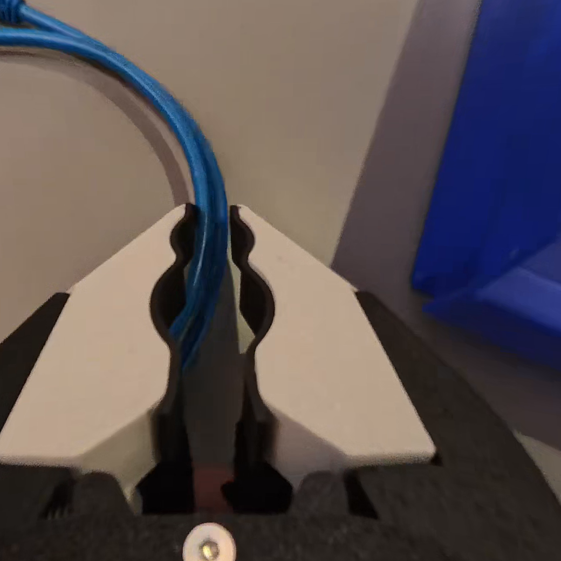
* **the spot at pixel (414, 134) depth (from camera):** 20.2cm
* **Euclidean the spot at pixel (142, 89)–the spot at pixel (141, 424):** 13.9cm
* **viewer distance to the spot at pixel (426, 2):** 22.5cm
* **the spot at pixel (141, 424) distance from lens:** 6.7cm
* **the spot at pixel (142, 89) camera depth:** 16.0cm
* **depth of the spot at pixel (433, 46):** 21.9cm
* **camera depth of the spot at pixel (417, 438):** 7.1cm
